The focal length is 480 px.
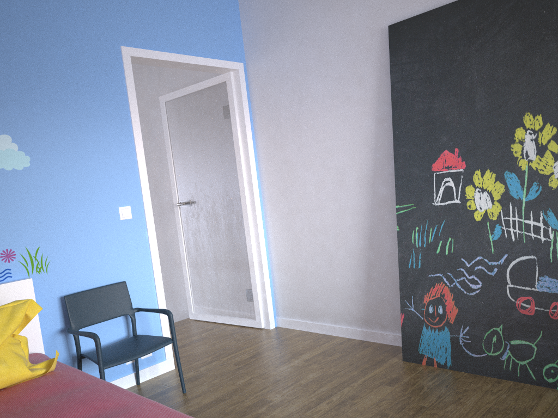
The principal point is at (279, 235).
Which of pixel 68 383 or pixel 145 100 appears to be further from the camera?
pixel 145 100

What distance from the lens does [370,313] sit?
10.9ft

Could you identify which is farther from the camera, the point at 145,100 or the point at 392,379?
the point at 145,100

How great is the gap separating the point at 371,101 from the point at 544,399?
6.33ft

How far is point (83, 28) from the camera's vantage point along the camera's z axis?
287cm

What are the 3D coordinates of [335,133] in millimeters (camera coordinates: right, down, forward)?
(386, -698, 3303)

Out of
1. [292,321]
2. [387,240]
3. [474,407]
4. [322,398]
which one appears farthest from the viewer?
[292,321]

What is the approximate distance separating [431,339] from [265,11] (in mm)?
2589

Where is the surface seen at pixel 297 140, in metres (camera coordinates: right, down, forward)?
(0.14, -0.70, 3.54)

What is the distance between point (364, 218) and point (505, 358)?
121 centimetres

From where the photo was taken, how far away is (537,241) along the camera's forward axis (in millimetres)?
2373

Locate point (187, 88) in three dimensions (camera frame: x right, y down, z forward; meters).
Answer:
(-0.78, -1.25, 4.10)

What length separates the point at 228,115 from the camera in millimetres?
3853

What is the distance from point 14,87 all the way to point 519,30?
2.62 m

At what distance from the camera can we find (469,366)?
2642 mm

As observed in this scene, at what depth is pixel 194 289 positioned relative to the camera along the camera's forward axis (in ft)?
14.6

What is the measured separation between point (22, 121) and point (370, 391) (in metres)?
2.38

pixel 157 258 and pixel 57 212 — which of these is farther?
pixel 157 258

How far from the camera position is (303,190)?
3580 millimetres

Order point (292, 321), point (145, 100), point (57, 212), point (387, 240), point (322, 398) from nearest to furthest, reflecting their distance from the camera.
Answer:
1. point (322, 398)
2. point (57, 212)
3. point (387, 240)
4. point (292, 321)
5. point (145, 100)

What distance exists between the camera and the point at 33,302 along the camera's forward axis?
2.11 m

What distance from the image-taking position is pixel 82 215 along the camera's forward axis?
2.84 m

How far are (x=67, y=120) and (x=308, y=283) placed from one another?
1.99 m
